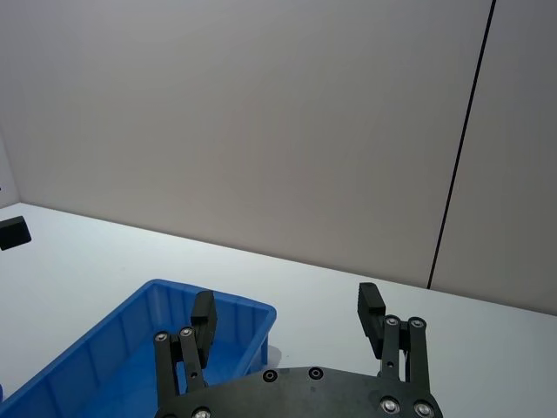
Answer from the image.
<question>Give me the range from the camera to the spot at x=133, y=239. [centimeters] A rough figure will do. Digits only.</question>
<answer>71</answer>
<question>Please tell me the depth of the spot at x=486, y=158 as seen from the camera. [centimeters] A rough figure will do. Digits only.</question>
<answer>47</answer>
<question>Along the viewing direction, how far away is the spot at x=305, y=233? [centimeters] A rough figure will do. Digits only.</question>
<answer>62</answer>
